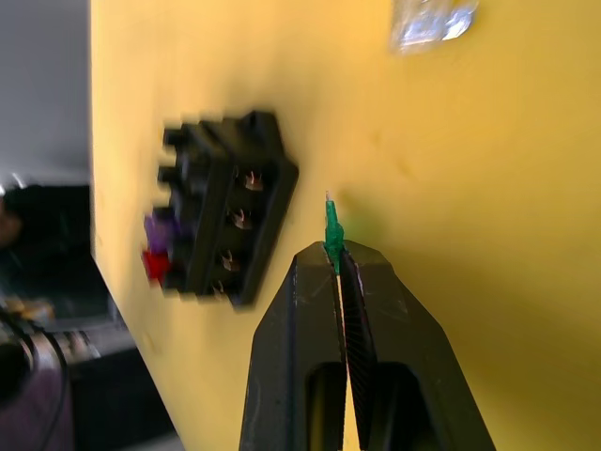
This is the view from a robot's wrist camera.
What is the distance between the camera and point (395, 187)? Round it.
0.09m.
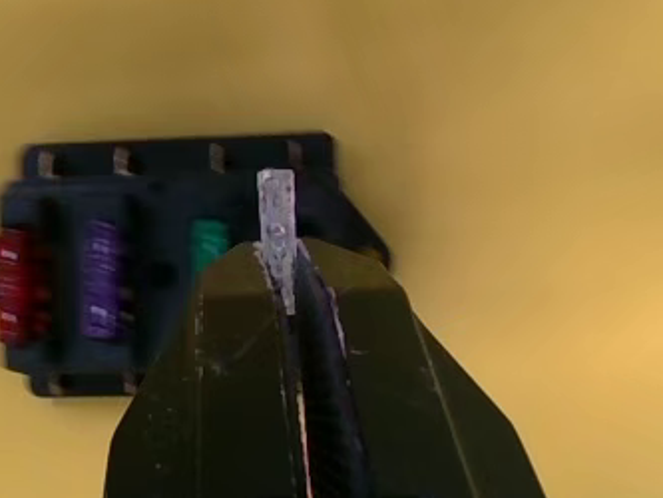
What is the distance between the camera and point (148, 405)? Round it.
0.07m.
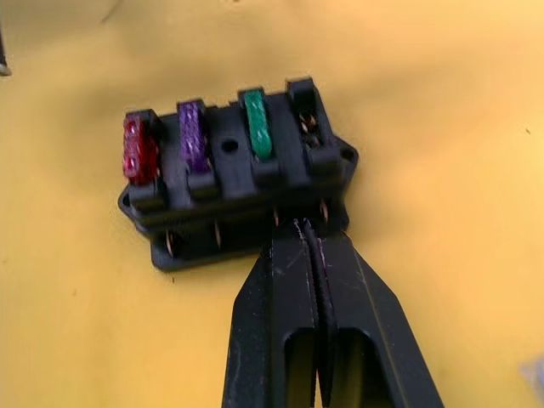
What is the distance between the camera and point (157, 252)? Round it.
0.10m.
